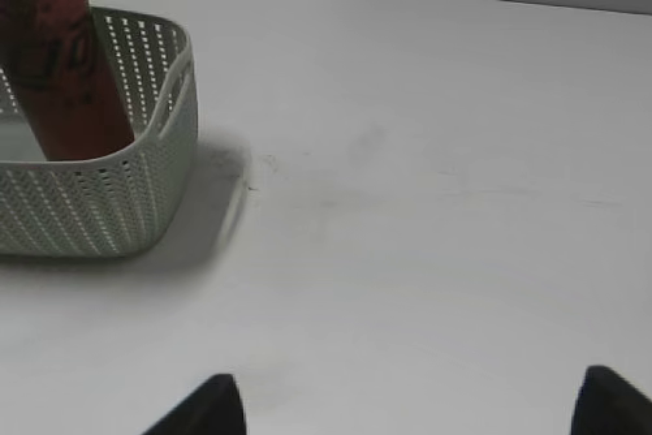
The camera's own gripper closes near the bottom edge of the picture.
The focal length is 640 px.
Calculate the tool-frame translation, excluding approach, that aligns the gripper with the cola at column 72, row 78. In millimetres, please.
To line the gripper up with the cola at column 72, row 78 in its own frame, it should move 172 mm left and 34 mm up.
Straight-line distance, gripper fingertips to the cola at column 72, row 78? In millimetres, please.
Around 309 mm, I'd say.
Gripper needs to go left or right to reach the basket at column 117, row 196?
The answer is left.
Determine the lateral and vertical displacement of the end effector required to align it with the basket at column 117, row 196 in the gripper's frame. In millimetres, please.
Move the gripper 148 mm left and 21 mm down.
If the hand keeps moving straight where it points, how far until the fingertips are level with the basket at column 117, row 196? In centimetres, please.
22.7 cm forward.
